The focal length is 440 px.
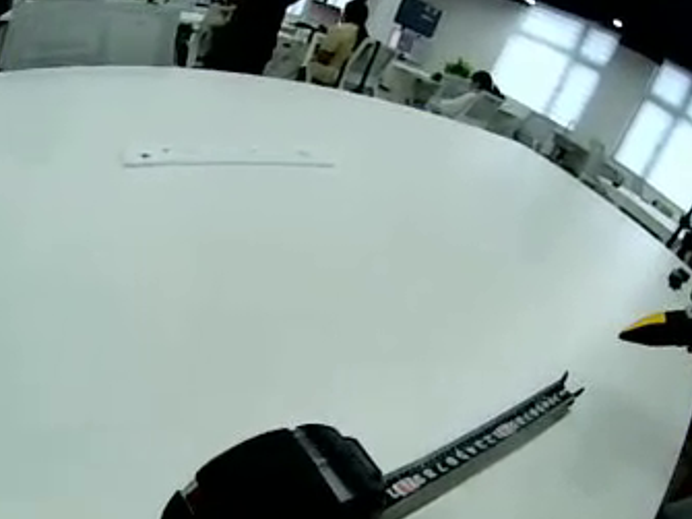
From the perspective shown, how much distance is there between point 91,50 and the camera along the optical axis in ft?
2.86

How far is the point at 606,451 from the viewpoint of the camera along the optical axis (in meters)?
0.29

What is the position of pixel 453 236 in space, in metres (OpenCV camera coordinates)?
(0.133, -0.030, 0.536)

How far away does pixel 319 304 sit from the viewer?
1.092 ft

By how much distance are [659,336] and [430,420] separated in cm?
23.9

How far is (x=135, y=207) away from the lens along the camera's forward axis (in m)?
0.37

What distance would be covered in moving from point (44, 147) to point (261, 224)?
11.72 inches

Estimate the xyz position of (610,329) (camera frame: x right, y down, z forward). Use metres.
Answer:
(0.337, 0.081, 0.480)

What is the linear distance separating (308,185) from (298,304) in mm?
231

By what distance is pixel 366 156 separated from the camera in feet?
2.29

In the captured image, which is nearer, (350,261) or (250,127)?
(350,261)

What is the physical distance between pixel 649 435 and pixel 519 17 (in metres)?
6.68

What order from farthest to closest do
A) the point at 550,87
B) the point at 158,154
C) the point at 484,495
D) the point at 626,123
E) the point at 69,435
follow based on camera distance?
1. the point at 550,87
2. the point at 626,123
3. the point at 158,154
4. the point at 484,495
5. the point at 69,435

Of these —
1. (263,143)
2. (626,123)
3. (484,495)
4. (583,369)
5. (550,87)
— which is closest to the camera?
(484,495)

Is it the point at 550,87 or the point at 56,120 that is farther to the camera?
the point at 550,87

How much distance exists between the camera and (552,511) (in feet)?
0.73

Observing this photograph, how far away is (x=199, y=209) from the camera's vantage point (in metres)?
0.40

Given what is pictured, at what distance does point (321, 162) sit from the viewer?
1.982ft

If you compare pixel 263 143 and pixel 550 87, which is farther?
pixel 550 87

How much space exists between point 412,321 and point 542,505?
17.8 centimetres

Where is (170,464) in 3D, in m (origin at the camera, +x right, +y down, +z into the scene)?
(-0.090, 0.097, 0.188)

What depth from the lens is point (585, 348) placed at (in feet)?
1.37

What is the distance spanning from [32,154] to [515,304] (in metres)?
0.57
